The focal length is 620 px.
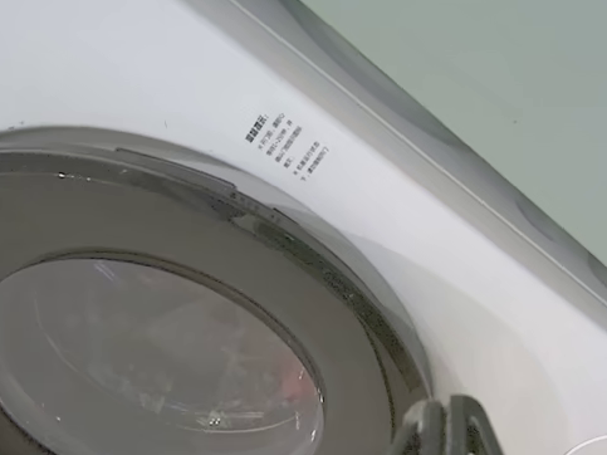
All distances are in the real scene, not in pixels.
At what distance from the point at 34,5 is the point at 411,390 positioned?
35.4cm

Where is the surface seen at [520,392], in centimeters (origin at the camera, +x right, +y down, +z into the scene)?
(18.7, 14.3, 50.1)

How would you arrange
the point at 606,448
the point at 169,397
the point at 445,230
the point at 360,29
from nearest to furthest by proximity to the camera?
the point at 360,29
the point at 445,230
the point at 606,448
the point at 169,397

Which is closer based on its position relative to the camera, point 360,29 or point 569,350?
point 360,29

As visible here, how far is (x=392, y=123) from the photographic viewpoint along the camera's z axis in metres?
0.418

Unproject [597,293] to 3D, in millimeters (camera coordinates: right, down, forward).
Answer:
(238, 52, 466)

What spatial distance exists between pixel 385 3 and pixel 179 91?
0.450 ft

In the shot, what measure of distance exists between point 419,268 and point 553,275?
10.7cm

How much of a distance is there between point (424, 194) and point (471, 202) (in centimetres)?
3.9

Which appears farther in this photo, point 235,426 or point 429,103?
point 235,426

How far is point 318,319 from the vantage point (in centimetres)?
46.1

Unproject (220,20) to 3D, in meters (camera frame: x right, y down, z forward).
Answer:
(-0.046, -0.120, 0.400)

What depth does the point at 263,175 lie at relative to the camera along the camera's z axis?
435mm

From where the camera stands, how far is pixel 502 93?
15.24 inches

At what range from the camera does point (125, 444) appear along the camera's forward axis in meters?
0.648

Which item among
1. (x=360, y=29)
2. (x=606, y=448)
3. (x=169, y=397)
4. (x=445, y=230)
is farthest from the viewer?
(x=169, y=397)

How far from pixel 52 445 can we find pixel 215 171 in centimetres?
37.1

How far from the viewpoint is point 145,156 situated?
44.0 cm

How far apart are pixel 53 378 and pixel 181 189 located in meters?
0.289

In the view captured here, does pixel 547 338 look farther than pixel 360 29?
Yes

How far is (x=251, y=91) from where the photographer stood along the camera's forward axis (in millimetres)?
409

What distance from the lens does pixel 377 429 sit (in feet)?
1.654

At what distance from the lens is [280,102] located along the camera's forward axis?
0.409 metres
